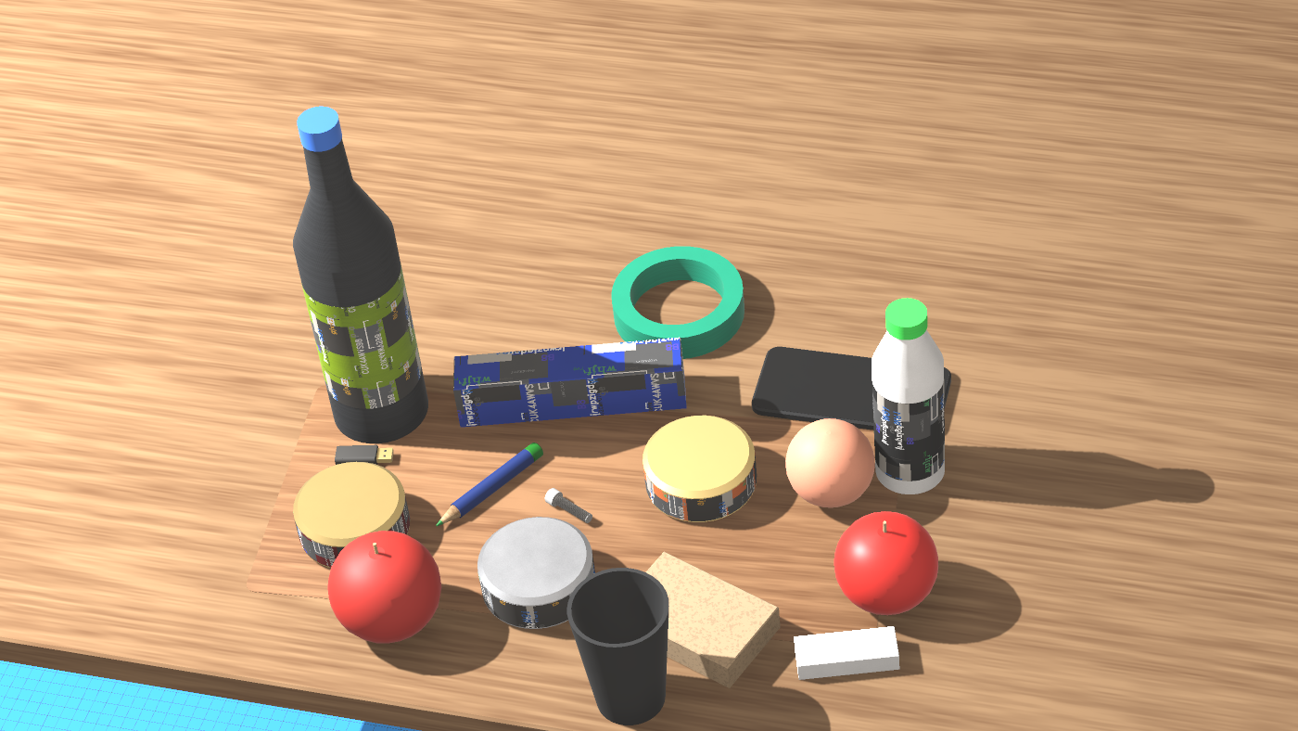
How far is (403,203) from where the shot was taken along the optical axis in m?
2.392

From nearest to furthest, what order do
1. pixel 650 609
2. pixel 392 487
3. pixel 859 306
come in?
1. pixel 650 609
2. pixel 392 487
3. pixel 859 306

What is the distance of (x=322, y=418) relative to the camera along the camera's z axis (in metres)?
2.221

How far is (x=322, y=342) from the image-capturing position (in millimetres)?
2134

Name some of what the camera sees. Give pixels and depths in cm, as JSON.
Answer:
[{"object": "plug", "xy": [363, 454], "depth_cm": 217.7}]

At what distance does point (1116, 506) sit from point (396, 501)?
21.20 inches

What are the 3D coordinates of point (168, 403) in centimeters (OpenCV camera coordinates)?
(-38.5, 3.1, 224.7)

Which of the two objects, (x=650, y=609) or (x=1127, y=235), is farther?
(x=1127, y=235)

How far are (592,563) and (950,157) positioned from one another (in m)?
0.541

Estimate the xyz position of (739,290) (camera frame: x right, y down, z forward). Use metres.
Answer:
(0.072, -0.060, 2.249)

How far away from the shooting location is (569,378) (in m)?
2.168

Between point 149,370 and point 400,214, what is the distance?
25.8 cm

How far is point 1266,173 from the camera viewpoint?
232.9cm

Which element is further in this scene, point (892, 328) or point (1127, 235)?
point (1127, 235)

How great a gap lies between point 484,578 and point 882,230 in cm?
49.3

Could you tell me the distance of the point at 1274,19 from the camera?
2.466m

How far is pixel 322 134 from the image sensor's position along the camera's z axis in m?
2.000

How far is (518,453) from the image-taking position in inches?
85.12
